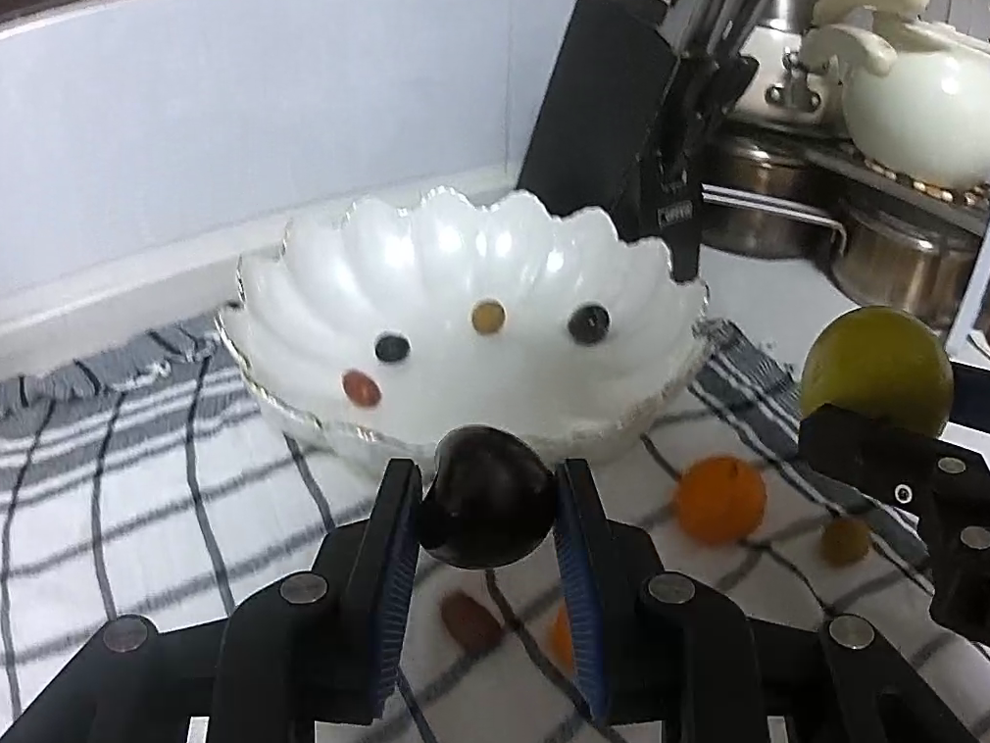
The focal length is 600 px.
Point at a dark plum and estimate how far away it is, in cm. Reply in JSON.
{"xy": [487, 509], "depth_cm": 10.9}
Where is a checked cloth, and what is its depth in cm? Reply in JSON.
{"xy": [2, 538], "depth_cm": 24.0}
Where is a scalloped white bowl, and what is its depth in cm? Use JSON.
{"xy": [318, 283], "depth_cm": 40.7}
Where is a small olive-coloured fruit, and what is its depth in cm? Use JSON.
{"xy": [846, 541], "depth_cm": 24.5}
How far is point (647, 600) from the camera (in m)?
0.072
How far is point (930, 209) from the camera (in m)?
0.372
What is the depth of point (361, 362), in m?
0.381
